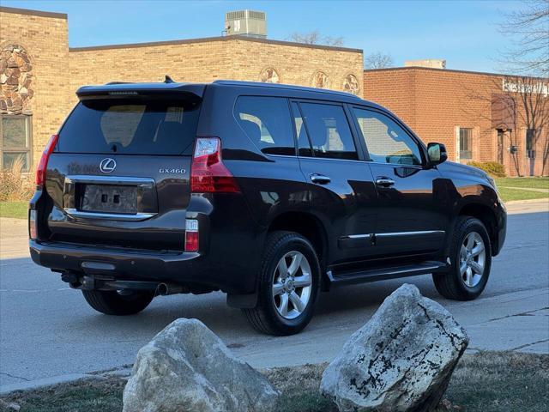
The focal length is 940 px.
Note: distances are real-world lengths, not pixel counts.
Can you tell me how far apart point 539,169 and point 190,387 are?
48.7 m

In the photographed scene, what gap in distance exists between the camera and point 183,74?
35844 millimetres

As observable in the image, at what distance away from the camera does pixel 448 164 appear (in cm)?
980

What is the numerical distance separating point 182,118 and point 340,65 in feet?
102

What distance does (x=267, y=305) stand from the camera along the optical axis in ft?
25.4

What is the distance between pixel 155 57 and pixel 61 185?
29.3 metres

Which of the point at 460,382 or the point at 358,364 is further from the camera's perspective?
the point at 460,382

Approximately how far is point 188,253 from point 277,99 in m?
1.86

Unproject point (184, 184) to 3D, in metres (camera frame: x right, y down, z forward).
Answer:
(-0.70, -0.17, 7.27)

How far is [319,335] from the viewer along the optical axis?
8.02 meters

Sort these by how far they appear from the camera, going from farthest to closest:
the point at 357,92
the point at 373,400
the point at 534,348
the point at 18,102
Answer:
1. the point at 357,92
2. the point at 18,102
3. the point at 534,348
4. the point at 373,400

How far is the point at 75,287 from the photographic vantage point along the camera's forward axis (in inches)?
310

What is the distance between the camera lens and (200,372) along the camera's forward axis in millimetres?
4500

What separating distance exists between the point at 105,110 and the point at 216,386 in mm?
4118

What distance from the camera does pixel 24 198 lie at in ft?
86.7

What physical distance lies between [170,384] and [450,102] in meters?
42.1

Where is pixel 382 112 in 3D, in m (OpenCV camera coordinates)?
(1.08, -0.94, 9.40)

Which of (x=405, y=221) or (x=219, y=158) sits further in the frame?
(x=405, y=221)

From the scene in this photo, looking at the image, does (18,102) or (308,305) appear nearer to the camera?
(308,305)

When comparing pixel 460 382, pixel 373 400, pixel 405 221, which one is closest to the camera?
pixel 373 400

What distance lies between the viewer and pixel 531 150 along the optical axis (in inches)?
1973

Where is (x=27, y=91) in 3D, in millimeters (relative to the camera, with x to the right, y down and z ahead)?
(-7645, -3550, 29062)

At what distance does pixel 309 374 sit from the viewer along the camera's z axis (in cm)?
608
